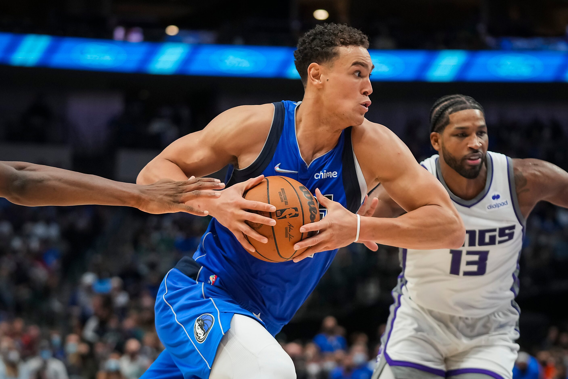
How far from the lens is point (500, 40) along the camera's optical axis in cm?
1591

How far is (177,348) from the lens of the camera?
301 cm

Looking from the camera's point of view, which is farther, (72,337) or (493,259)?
(72,337)

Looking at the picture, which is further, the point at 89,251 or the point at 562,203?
the point at 89,251

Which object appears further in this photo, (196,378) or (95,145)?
(95,145)

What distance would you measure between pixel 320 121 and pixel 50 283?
11.0m

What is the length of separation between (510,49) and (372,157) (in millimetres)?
13970

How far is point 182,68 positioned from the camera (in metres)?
16.3

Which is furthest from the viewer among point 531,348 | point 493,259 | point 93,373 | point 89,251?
point 89,251

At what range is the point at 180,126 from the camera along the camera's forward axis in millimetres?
18219

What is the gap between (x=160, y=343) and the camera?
933cm

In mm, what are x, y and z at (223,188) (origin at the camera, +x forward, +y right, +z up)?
(2930, -307, 5)

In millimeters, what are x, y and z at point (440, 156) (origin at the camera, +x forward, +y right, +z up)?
(4051, 1095, 233)

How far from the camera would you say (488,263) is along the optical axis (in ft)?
12.5

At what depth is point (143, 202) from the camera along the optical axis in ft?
8.98

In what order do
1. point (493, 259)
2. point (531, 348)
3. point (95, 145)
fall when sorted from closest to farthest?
point (493, 259), point (531, 348), point (95, 145)

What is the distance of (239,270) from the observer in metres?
3.20

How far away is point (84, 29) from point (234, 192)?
15008 millimetres

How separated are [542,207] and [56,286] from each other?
12.1 metres

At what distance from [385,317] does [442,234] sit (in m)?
9.92

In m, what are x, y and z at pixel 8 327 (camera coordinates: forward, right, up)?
(10.27, -4.88, -2.43)

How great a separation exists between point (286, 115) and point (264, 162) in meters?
0.35

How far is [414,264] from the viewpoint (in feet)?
12.9
